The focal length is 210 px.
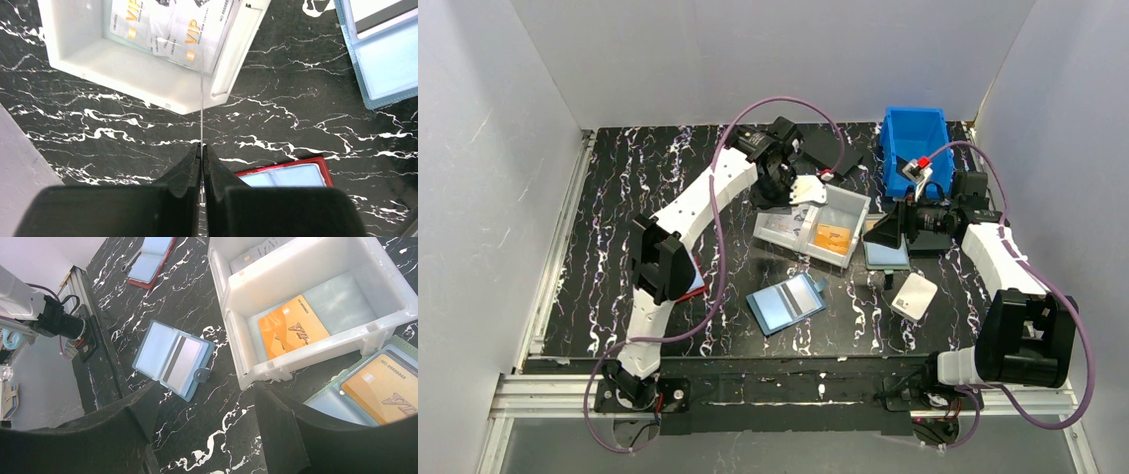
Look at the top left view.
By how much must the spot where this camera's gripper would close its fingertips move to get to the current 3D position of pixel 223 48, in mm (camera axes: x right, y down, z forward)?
(21, -93, 72)

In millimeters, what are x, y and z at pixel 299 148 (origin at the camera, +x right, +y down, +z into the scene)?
(138, 41, 312)

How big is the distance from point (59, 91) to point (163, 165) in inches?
8.26

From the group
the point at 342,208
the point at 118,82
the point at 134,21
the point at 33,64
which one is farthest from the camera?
the point at 33,64

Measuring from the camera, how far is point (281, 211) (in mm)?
31

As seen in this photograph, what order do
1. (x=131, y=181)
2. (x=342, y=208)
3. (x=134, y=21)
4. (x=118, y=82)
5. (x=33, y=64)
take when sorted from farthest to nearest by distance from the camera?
(x=131, y=181) → (x=33, y=64) → (x=134, y=21) → (x=118, y=82) → (x=342, y=208)

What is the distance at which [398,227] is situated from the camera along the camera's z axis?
1.243ft

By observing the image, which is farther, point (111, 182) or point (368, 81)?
point (111, 182)

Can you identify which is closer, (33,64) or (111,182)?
(33,64)

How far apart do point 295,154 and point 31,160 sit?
0.513 metres

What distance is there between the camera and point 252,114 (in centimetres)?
29.1

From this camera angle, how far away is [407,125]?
10.19 inches

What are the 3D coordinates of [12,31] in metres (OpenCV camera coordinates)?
(-0.260, -0.120, 0.285)

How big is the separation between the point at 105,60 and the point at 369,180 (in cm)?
40.3

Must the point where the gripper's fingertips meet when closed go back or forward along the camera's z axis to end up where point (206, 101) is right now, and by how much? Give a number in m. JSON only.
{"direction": "forward", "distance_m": 0.079}

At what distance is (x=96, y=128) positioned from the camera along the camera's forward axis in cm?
36.9

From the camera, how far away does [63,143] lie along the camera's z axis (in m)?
0.416

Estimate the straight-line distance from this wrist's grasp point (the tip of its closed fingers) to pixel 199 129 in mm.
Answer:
177

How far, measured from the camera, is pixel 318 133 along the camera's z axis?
0.291 metres

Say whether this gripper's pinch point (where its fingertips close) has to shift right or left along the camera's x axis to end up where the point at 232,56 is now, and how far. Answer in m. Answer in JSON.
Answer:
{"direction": "right", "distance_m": 0.029}

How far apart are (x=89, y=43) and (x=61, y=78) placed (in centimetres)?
12.0

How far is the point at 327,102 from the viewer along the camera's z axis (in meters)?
0.261

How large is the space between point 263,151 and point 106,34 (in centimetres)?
26.8

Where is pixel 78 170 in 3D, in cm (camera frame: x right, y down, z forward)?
(-27.7, 10.8, 46.2)

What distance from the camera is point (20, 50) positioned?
0.985ft

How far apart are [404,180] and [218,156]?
27.7 cm

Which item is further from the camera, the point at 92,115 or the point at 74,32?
the point at 92,115
